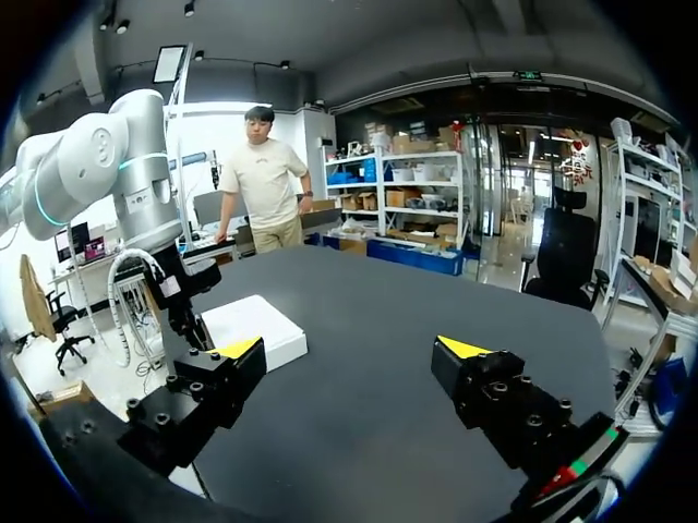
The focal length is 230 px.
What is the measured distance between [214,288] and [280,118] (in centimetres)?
400.3

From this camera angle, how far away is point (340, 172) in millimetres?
3722

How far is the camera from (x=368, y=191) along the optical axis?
352.9 centimetres

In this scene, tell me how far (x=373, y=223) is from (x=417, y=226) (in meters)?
0.700

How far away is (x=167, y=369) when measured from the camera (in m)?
0.268

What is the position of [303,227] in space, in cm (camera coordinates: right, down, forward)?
(-51.9, -38.2, 244.3)

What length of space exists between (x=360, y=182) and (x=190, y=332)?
11.377 ft

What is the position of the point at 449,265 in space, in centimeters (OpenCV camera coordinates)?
(105.1, 3.2, 230.3)

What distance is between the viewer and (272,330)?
33.8cm

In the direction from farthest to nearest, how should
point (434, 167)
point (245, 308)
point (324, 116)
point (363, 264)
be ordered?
point (324, 116) → point (434, 167) → point (363, 264) → point (245, 308)

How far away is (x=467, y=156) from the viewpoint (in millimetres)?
2247

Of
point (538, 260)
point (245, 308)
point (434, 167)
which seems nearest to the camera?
point (245, 308)

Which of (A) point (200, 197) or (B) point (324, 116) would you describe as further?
(B) point (324, 116)

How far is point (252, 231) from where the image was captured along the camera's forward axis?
1.535 m

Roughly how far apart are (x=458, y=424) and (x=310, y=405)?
0.183 metres

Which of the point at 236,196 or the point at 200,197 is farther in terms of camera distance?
the point at 200,197

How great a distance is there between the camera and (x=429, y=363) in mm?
308

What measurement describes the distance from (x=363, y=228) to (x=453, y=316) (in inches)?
122.00

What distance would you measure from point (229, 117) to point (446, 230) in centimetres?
368.6

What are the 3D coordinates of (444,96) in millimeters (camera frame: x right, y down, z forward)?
(1706, -3050, 3154)

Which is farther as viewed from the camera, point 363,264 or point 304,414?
point 363,264

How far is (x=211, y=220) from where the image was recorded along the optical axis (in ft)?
9.133

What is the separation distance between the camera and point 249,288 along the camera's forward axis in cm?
60.7
